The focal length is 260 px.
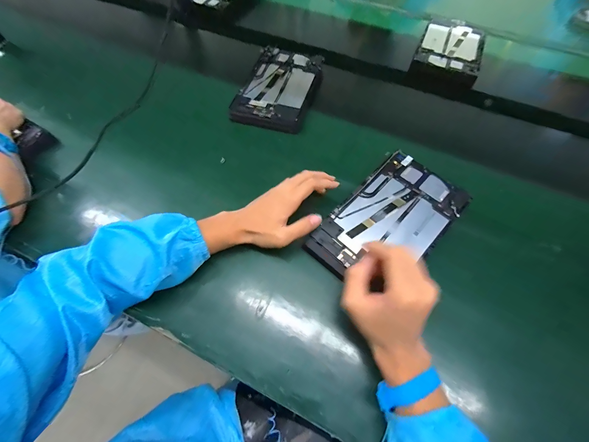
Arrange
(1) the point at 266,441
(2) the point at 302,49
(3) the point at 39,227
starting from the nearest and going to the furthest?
(1) the point at 266,441 → (3) the point at 39,227 → (2) the point at 302,49

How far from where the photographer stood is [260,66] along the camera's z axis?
627mm

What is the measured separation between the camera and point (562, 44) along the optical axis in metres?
0.926

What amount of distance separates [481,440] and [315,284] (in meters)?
0.242

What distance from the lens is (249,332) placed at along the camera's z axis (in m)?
0.370

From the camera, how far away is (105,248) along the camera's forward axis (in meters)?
0.334

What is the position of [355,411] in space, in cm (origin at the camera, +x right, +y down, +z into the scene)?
(7.5, 23.5, 32.6)

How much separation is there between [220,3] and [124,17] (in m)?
0.472

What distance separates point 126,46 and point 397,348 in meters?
1.331

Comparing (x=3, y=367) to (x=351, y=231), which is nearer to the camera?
(x=3, y=367)

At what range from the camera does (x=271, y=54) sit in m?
0.646

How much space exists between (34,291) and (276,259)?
291mm

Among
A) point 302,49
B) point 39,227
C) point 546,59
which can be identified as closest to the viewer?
point 39,227

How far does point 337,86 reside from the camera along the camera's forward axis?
2.246 ft

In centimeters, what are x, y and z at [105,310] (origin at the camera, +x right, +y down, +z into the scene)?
(-23.2, 11.0, 32.4)

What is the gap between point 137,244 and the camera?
351 mm

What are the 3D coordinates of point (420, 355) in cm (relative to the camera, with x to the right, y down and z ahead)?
(14.3, 15.3, 30.0)

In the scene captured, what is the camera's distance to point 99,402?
0.916 m

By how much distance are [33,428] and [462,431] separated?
0.441m

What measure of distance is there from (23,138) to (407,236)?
70.9 cm

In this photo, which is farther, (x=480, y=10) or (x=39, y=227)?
(x=480, y=10)

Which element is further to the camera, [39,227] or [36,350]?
[39,227]

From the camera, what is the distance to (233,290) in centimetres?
39.1
